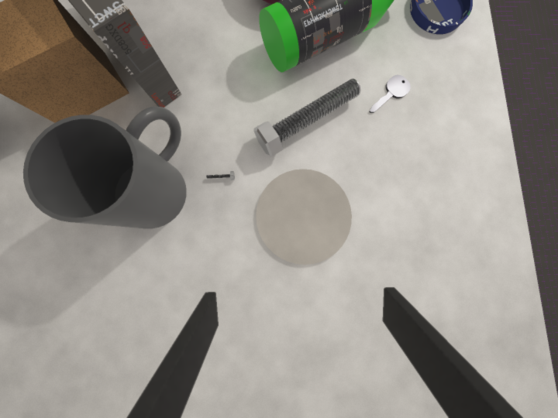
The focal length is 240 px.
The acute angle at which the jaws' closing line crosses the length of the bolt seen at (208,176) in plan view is 1 degree.
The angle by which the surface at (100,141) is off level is 90 degrees.
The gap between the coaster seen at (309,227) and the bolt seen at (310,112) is 0.022 metres.
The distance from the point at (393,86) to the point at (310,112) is 0.111 metres.
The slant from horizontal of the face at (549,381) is 0 degrees.
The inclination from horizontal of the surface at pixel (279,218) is 0 degrees.
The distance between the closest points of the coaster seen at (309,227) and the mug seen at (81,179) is 0.076 metres.
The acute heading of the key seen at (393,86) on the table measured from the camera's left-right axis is 42 degrees.
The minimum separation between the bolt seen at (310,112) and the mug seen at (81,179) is 0.071 metres.
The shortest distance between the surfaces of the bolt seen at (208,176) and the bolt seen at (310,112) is 0.040 metres.
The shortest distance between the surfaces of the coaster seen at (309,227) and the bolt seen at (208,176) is 0.033 metres.
